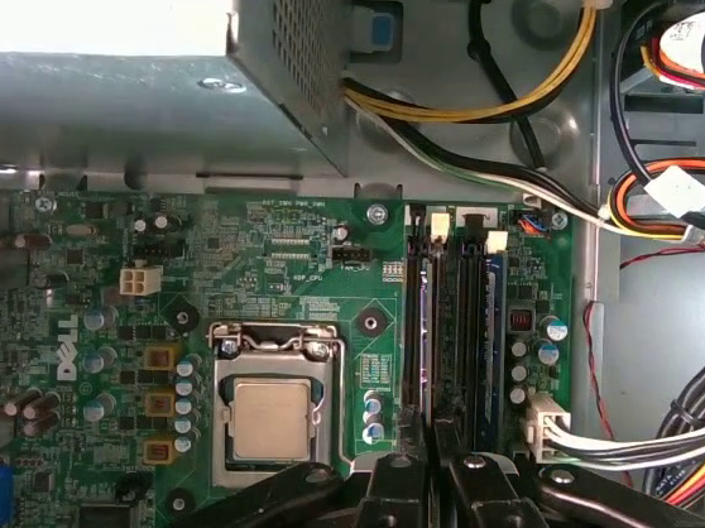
Query: With the least rotation, the arm should get the white plug off the edge of the image. Should the camera yaw left or right?
Result: left
Query: When the processor socket is pulled away from the white plug, which side of the processor socket goes last, left or right?
Result: right
